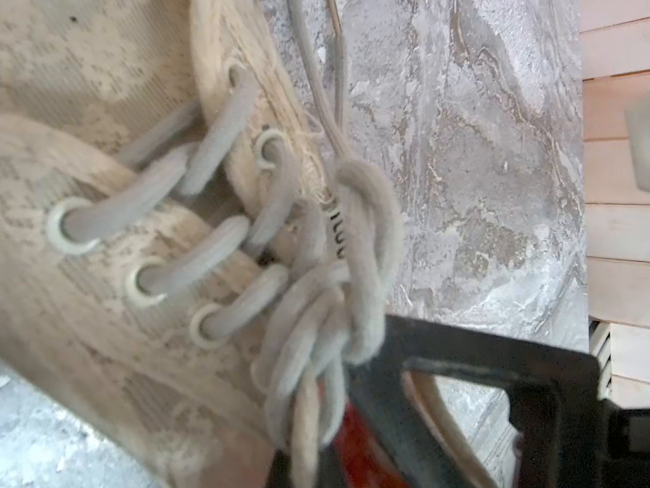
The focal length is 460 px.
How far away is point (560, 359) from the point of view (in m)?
0.120

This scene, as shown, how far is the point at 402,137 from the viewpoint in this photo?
23.2 centimetres

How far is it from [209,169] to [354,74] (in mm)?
130

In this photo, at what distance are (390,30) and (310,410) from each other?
185mm

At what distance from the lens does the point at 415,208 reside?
24.6 centimetres

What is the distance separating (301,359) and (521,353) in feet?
0.194

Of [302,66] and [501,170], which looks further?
[501,170]

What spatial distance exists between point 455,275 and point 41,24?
24.7 centimetres

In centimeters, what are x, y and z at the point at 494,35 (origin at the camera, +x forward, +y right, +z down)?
(30.0, 11.2, -13.0)

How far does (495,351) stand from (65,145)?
9.9 cm

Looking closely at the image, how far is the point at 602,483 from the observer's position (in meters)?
0.121

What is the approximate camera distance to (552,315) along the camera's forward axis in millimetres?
428

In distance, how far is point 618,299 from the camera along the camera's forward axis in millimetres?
577

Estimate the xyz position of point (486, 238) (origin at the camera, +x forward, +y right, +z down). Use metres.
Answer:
(0.315, 0.108, -0.005)

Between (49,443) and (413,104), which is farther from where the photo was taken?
(413,104)

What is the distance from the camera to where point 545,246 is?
0.403 metres

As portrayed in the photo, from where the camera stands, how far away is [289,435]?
3.47 inches

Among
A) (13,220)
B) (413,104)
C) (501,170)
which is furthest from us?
(501,170)

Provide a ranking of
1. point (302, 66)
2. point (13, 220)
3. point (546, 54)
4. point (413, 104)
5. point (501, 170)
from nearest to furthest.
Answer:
point (13, 220)
point (302, 66)
point (413, 104)
point (501, 170)
point (546, 54)

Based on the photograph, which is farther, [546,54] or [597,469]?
[546,54]

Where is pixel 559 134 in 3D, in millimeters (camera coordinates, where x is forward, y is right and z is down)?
(409, 206, -92)

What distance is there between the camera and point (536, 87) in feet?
1.183
